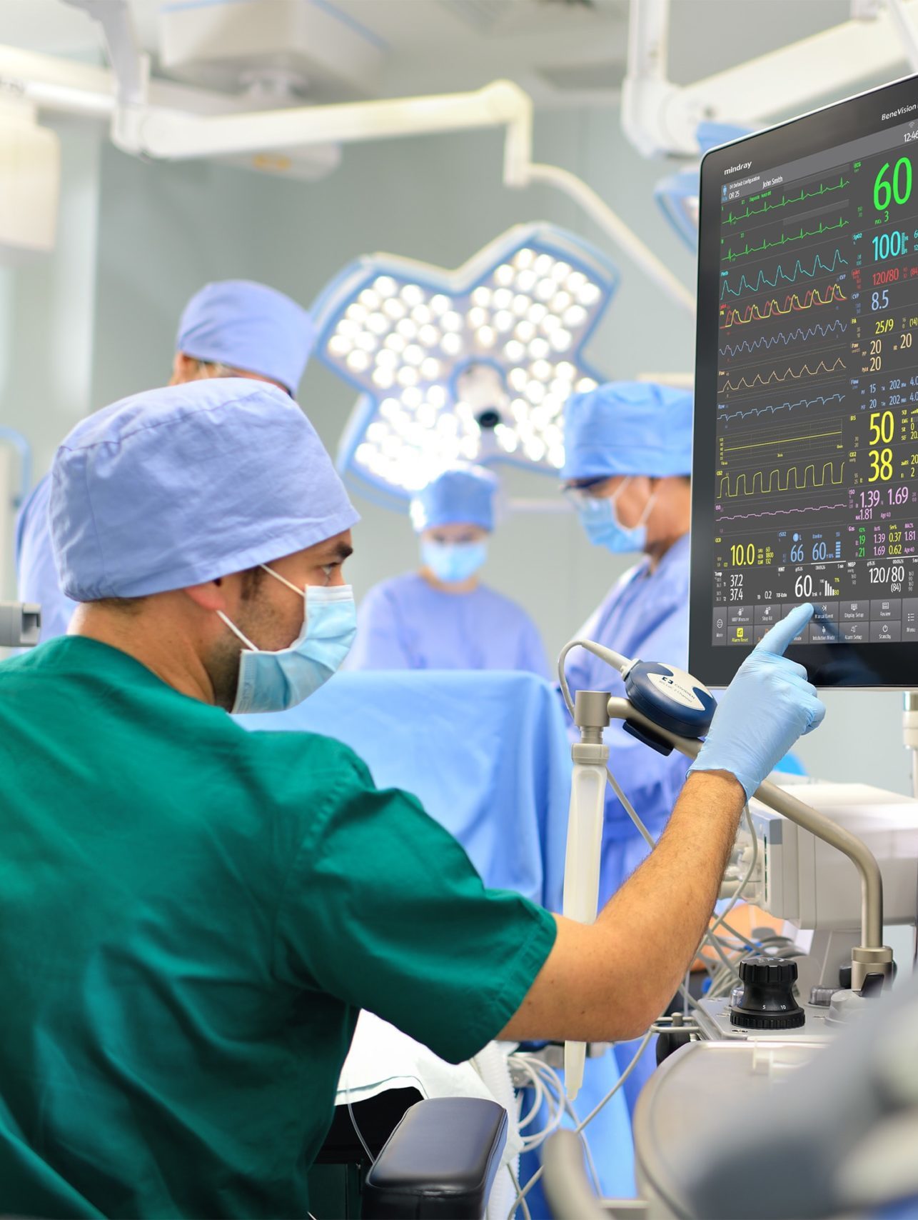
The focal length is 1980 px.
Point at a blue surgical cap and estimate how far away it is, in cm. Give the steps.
Position in the image: (188, 489)
Edges: (51, 523), (327, 455)
Size in the image = sqrt((327 - 51)^2 + (523 - 455)^2) = 284 px
Real size ≈ 22.5 cm
Depth = focal length * real size / size in the image = 1980 * 22.5 / 284 = 156.9 cm
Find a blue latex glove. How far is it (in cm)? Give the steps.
Position in the image: (762, 709)
Edges: (733, 773), (811, 606)
Size in the image = sqrt((811 - 733)^2 + (773 - 606)^2) = 184 px
Real size ≈ 14.5 cm
Depth = focal length * real size / size in the image = 1980 * 14.5 / 184 = 156.0 cm
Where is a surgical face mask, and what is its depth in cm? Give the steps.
Position in the image: (301, 654)
Edges: (234, 713), (352, 589)
Size in the image = sqrt((352 - 234)^2 + (713 - 589)^2) = 171 px
Real size ≈ 14.4 cm
Depth = focal length * real size / size in the image = 1980 * 14.4 / 171 = 166.7 cm
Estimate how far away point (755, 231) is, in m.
1.729
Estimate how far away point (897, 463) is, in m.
1.602
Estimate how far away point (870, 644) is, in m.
1.618
